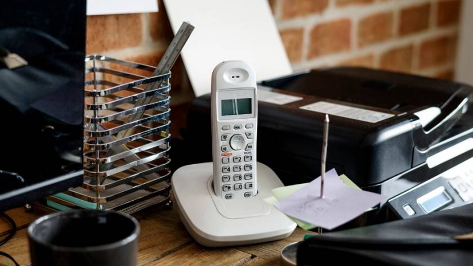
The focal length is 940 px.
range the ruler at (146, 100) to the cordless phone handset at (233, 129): 111 mm
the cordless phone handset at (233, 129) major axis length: 147 mm
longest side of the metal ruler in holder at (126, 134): 223 mm
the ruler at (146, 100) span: 184 mm
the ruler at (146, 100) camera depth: 1052 mm
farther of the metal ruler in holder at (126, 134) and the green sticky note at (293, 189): The metal ruler in holder
